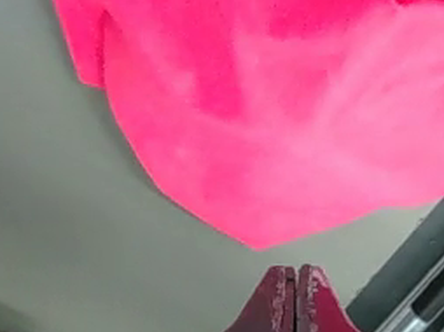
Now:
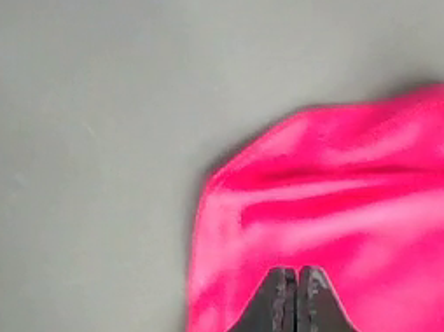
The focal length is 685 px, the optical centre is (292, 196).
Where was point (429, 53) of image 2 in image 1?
out of view
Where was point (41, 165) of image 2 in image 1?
out of view
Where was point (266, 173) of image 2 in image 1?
out of view
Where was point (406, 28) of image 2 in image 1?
out of view
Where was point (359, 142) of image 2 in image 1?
out of view
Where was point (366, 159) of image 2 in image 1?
out of view
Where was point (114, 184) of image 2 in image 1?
out of view
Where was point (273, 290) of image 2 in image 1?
on the gripper
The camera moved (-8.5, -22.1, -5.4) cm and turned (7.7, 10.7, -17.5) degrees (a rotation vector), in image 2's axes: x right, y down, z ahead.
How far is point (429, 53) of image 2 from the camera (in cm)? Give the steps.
Same point in image 1: out of view, so can't triangulate
Depth ≈ 26.6 cm
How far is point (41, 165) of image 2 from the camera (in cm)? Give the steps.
Same point in image 1: out of view, so can't triangulate
Depth ≈ 24.7 cm
